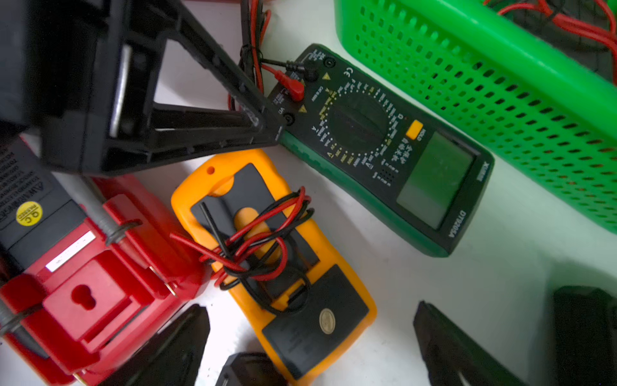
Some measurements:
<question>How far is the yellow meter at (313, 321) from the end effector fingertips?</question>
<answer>3.5 centimetres</answer>
